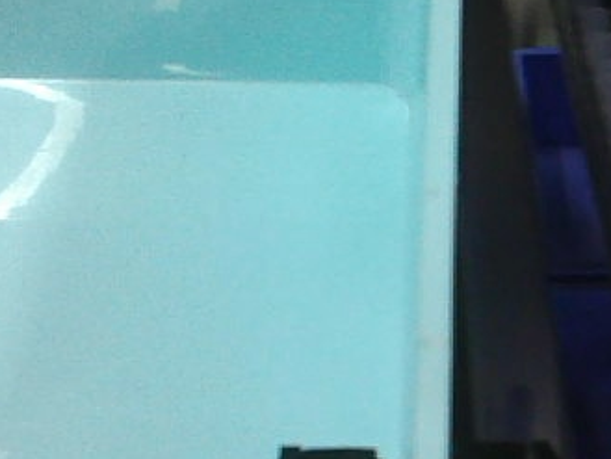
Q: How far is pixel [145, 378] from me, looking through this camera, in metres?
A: 0.191 m
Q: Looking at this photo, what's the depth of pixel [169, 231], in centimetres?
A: 21.6 cm
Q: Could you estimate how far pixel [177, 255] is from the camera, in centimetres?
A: 21.2 cm
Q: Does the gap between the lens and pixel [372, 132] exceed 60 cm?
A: no
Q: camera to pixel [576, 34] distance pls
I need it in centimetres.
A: 66.2 cm
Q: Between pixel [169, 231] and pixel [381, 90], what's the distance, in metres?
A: 0.067 m
